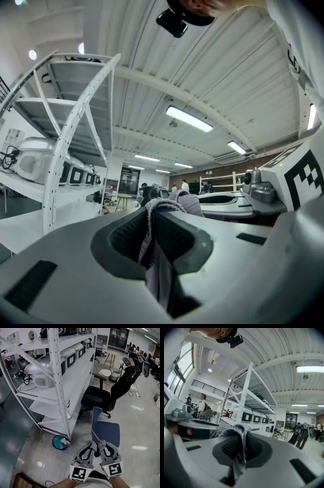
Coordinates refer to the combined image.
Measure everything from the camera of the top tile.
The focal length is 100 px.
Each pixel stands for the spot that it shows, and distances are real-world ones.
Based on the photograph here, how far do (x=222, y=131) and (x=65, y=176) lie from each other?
11.540ft

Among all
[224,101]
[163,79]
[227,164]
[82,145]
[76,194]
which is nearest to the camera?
[76,194]

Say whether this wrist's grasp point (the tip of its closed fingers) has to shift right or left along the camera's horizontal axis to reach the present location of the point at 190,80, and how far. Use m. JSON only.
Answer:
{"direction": "right", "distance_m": 0.564}

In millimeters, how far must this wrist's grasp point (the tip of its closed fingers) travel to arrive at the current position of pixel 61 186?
699

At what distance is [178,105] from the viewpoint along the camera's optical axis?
6.482 ft

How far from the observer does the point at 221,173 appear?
4.64m

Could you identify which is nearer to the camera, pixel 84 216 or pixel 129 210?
pixel 129 210

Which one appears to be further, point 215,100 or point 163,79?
point 215,100

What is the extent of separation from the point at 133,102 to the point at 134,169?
12.243ft

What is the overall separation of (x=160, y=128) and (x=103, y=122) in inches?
80.65

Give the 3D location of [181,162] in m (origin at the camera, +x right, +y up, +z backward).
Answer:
(1.081, -0.018, -5.171)

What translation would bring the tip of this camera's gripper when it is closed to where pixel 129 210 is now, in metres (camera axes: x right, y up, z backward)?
(-0.024, -0.002, 0.020)

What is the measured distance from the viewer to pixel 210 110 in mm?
1852

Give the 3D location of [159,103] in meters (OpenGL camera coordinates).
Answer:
(-0.021, 1.315, -1.939)

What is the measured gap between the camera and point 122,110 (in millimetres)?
2140

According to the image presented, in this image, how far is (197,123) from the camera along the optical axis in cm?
197.2

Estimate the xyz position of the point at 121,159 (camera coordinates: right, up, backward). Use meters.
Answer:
(-2.304, 0.159, -5.057)

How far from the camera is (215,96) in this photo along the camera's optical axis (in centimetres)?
161.0

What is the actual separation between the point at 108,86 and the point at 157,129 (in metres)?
2.46

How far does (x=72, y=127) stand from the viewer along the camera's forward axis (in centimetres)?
24.6

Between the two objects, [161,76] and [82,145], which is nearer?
[82,145]

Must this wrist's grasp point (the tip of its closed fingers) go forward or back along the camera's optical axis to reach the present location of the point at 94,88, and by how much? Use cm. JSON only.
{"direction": "forward", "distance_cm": 20.6}

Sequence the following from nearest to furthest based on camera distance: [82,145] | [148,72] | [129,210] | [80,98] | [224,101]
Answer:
[129,210], [80,98], [82,145], [148,72], [224,101]

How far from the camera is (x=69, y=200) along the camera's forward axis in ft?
1.01

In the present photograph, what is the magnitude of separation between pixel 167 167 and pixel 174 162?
497mm

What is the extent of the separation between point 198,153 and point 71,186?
4425 mm

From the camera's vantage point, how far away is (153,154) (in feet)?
16.26
